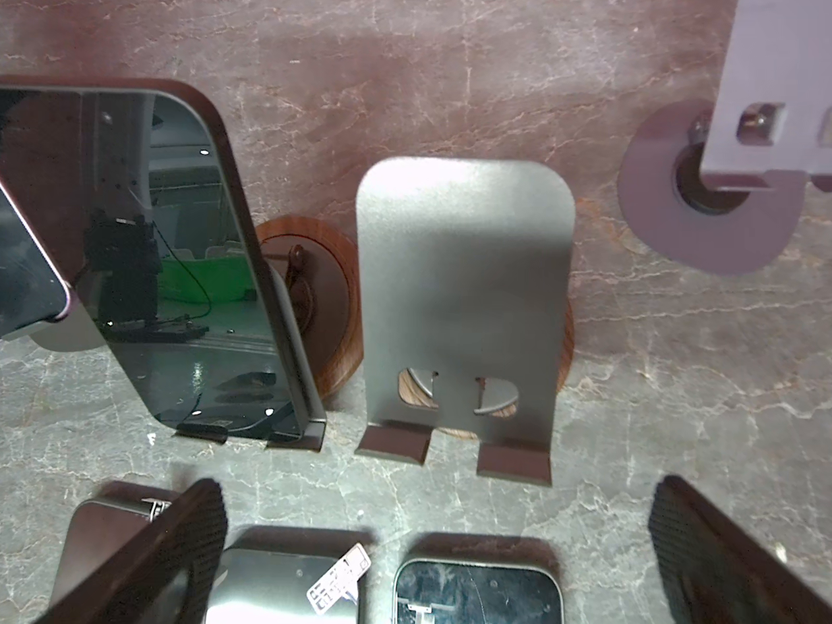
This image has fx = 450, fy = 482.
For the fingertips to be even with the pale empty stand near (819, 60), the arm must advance 9.4 centimetres.
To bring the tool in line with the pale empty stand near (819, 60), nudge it right.
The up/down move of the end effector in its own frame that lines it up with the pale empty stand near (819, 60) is 7.4 centimetres up.
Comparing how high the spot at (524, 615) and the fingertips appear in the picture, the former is lower.
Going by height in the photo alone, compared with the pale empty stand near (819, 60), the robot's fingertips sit lower.
